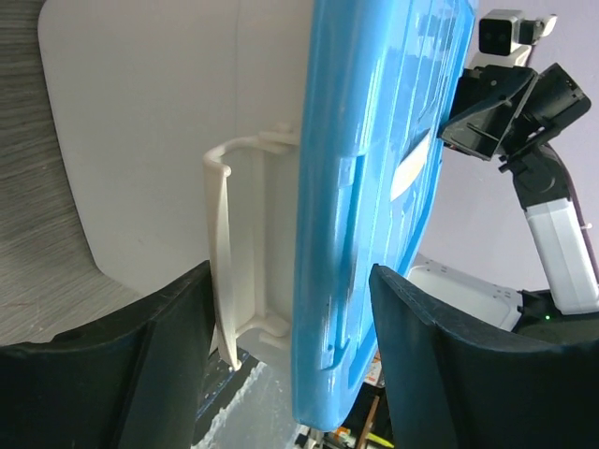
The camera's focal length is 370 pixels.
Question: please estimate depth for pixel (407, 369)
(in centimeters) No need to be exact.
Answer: 10cm.

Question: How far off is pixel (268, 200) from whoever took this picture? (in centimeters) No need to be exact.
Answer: 13cm.

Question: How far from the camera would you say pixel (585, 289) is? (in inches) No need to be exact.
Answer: 20in.

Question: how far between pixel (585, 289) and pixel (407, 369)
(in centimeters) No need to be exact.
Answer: 54cm.

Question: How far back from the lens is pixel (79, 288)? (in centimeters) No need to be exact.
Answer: 25cm.

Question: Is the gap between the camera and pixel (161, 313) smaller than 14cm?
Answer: Yes.

